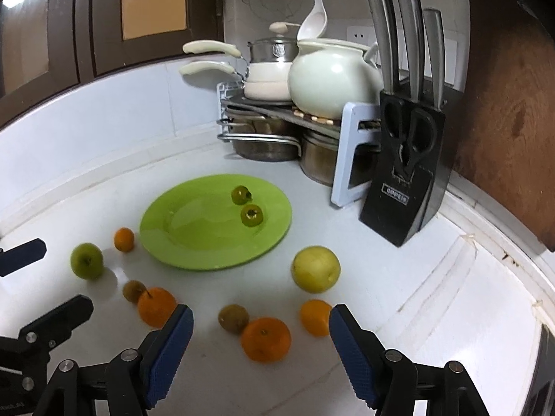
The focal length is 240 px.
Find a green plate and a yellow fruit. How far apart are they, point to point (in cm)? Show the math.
Green plate: at (196, 243), depth ≈ 30.7 cm
Yellow fruit: at (316, 269), depth ≈ 22.6 cm
Gap across the image ≈ 14.2 cm
Depth gap = 30.7 - 22.6 = 8.1 cm
Total distance = √(gap across the image² + depth gap²) = √(14.2² + 8.1²) = 16.3 cm
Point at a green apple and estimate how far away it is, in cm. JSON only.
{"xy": [87, 261], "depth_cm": 24.5}
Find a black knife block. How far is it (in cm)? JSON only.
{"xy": [404, 193], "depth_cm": 26.5}
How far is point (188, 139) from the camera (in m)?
0.551
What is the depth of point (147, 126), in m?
0.484
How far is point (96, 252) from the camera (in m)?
0.257
